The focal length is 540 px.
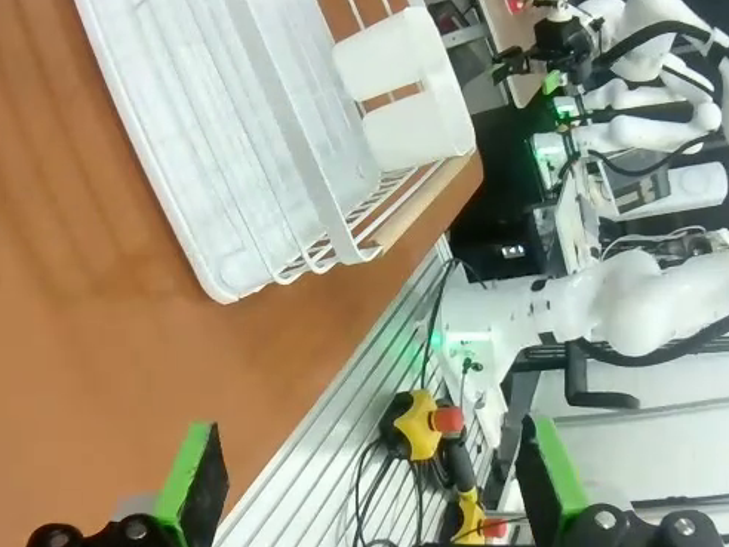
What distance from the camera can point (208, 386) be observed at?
0.387m

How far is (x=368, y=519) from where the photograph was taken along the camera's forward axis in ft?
2.199

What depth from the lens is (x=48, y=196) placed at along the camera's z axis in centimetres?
29.8

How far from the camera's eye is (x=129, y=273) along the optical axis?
34.5 cm

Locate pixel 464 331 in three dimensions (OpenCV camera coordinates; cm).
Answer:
(17.4, 10.0, 91.9)

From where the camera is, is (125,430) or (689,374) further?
(689,374)

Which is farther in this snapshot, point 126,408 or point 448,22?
point 448,22

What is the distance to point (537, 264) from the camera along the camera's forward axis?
2.783m

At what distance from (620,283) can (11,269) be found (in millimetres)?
799

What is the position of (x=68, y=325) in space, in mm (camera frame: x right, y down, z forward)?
(-184, 32, 299)

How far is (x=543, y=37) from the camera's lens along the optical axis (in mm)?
748

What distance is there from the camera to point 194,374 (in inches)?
14.91

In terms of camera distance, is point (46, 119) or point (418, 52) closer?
point (46, 119)

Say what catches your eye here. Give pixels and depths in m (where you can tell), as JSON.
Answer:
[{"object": "table", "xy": [27, 337], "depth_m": 0.273}, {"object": "rack", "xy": [264, 114]}]

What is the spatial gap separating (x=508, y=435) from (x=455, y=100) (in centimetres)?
85.1

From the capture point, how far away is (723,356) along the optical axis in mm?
2989

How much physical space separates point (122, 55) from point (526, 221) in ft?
8.534

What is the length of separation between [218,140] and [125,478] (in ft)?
0.915
